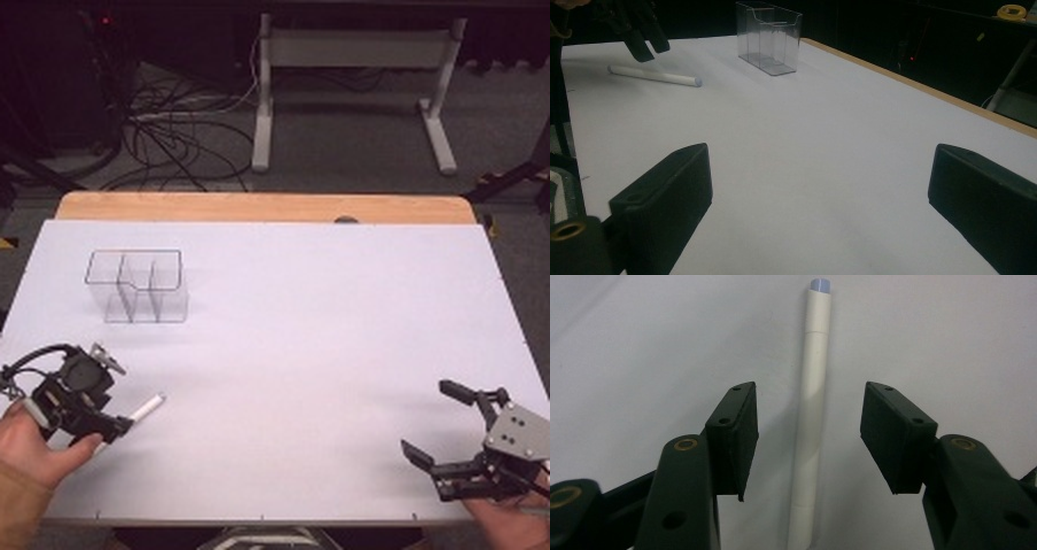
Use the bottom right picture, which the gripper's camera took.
depth of the spot at [716, 430]
Measure in cm.
7.5cm

depth of the white marker at [811, 418]
Measure in cm.
13.6cm

depth of the spot at [679, 338]
Measure in cm.
14.2cm

